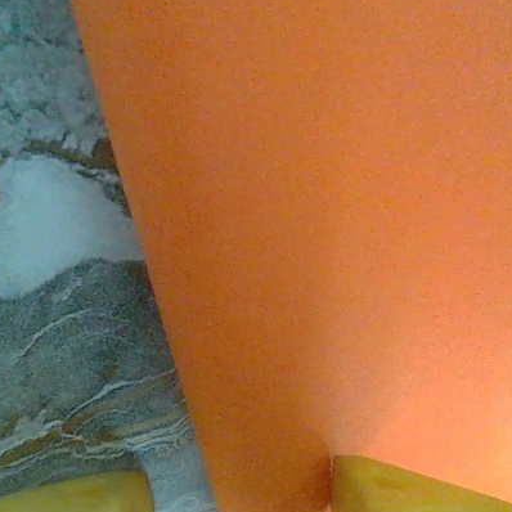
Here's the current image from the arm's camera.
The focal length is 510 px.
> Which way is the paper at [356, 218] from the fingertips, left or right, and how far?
1.9 cm to the right
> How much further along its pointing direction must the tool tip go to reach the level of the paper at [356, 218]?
0.7 cm
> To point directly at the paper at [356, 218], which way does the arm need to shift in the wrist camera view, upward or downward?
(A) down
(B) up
(B)
